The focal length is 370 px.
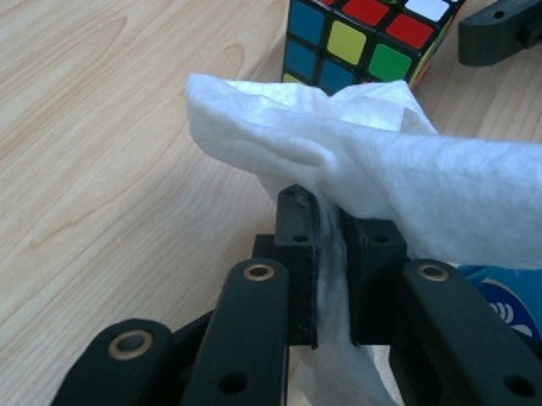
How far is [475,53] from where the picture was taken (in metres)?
0.131

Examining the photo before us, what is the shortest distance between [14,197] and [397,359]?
0.156m

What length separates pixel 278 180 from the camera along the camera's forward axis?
0.103 meters

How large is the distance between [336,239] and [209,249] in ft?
0.219

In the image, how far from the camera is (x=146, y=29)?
20.5 cm

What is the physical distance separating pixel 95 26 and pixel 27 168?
0.303 feet

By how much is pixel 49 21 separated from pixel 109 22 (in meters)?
0.031

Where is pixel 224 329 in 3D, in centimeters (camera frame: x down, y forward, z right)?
(2.0, 5.8, -0.7)

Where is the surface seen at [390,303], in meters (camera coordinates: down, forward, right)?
(0.022, 0.079, 0.026)

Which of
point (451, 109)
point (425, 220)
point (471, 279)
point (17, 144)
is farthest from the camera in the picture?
point (451, 109)

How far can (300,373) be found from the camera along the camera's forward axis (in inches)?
4.18

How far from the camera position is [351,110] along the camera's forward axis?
0.330 ft

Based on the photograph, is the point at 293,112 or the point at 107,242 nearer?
the point at 293,112

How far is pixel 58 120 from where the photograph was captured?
17.2 cm

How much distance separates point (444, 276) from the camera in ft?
0.230

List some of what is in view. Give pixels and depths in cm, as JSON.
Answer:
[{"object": "crumpled white wipe", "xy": [403, 168], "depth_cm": 8.1}]

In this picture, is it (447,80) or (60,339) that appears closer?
(60,339)

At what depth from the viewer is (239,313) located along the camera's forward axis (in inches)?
2.41
